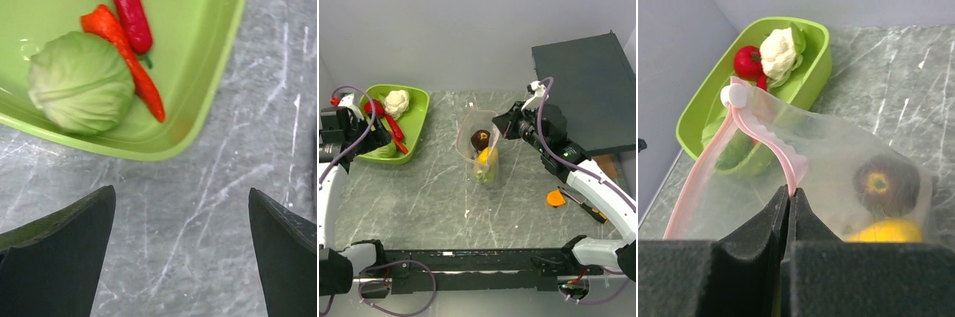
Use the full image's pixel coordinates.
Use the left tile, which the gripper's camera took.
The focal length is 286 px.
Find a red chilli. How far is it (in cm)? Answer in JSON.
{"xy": [134, 22], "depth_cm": 32.0}
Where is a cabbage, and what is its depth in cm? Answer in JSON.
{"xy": [80, 82], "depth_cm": 25.3}
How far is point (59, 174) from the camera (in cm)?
32.8
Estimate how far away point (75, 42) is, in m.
0.26
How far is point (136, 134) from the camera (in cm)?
35.4
